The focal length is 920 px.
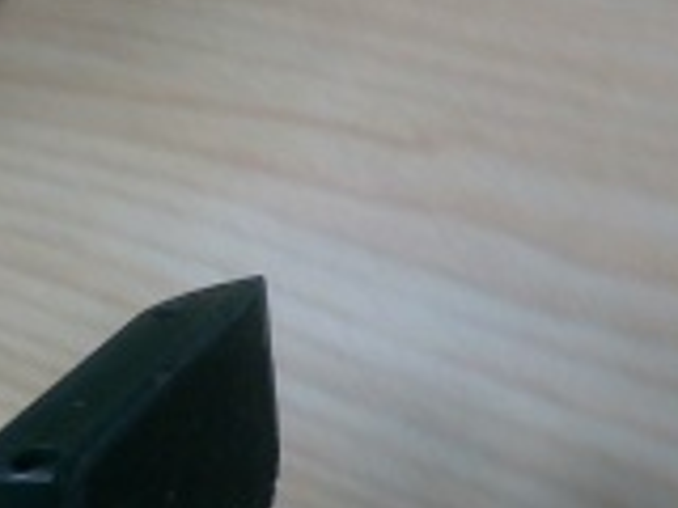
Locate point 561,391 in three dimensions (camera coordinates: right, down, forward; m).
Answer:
(0.040, 0.025, 0.160)

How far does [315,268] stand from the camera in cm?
18.7

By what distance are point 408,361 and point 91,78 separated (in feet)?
0.359

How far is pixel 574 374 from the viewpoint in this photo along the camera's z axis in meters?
0.161

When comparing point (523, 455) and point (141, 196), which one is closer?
point (523, 455)

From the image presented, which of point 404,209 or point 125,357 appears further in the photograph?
point 404,209

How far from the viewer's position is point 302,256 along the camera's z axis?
7.47 inches

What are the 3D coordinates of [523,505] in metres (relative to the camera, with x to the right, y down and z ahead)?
(0.031, 0.042, 0.151)

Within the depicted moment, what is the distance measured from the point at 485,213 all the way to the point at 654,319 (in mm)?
41

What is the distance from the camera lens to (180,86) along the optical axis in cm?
22.4

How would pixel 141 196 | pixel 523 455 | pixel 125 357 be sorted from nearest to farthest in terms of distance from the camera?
pixel 125 357, pixel 523 455, pixel 141 196

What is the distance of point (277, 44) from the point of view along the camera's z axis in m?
0.225

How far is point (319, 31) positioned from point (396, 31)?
1.8 cm

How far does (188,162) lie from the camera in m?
0.210

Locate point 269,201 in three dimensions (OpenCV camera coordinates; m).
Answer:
(-0.013, -0.011, 0.199)

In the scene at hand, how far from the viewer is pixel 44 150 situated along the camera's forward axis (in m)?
0.222

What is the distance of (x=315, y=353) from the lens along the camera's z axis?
0.580ft

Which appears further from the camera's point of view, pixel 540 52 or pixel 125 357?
pixel 540 52

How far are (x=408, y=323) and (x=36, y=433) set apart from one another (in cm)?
11.0

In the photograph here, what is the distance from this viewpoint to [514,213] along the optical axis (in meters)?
0.183

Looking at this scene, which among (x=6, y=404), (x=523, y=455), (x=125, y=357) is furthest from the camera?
(x=6, y=404)

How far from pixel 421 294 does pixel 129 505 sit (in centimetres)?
11.2
